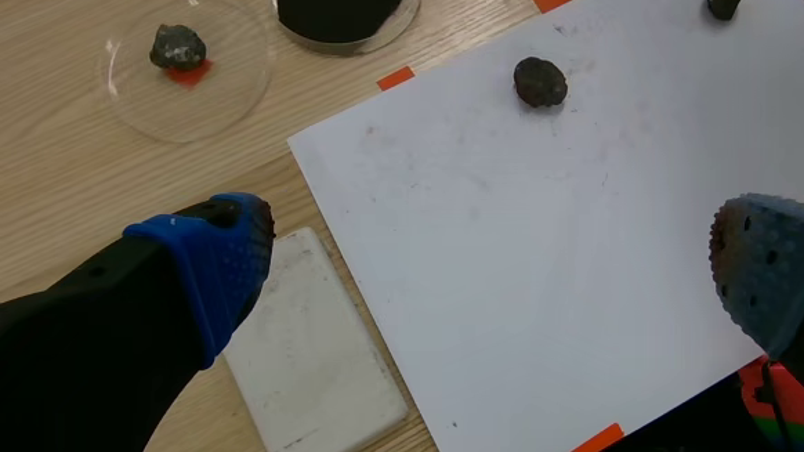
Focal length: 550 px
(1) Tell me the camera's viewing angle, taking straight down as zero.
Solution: 16 degrees.
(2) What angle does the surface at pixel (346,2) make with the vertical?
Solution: 89 degrees.
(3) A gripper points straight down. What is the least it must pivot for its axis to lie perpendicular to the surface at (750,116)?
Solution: 0 degrees.
